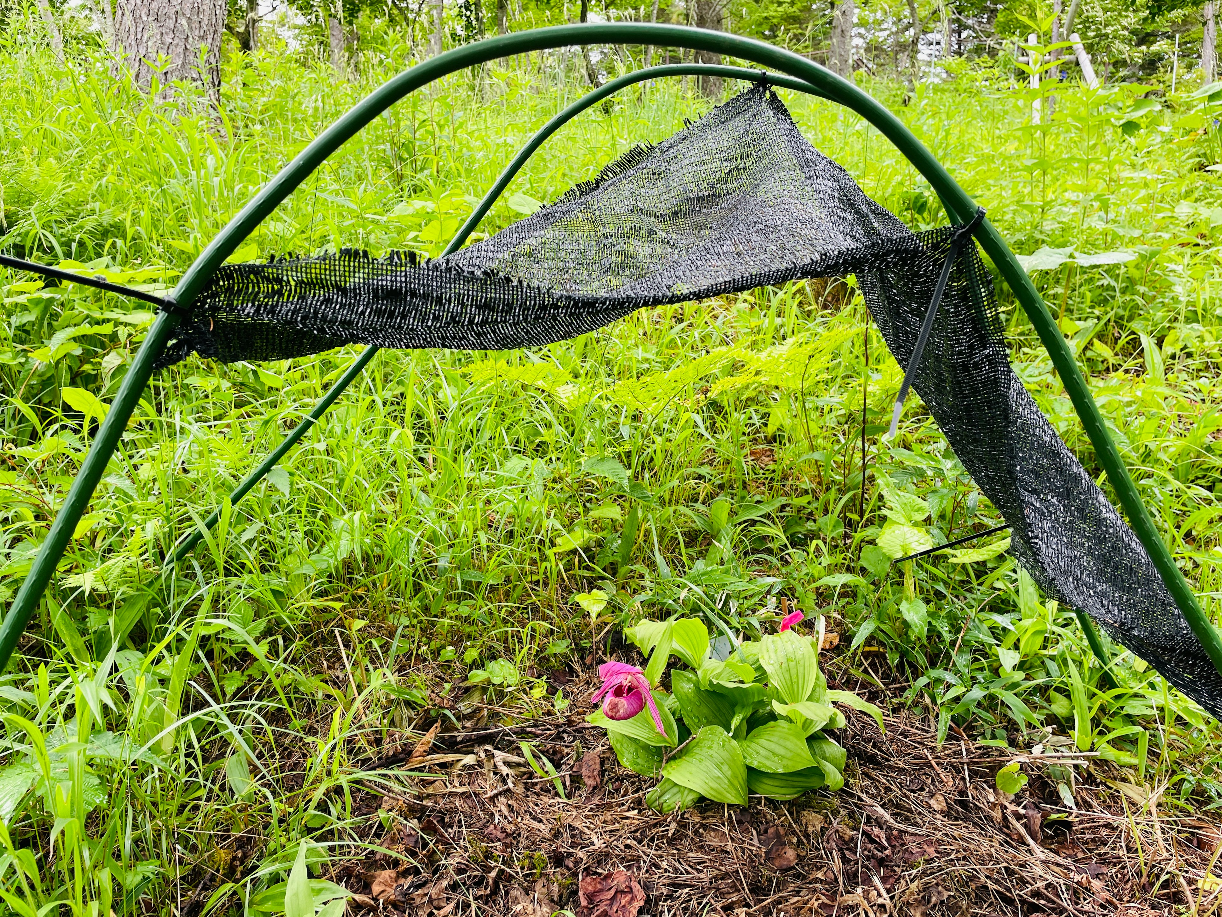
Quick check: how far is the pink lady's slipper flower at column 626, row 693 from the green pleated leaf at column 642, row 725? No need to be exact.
0.08 metres.
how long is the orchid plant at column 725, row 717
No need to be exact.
0.34 metres.
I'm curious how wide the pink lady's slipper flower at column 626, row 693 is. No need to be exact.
0.06 metres.
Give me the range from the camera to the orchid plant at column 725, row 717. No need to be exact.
1.03 metres.
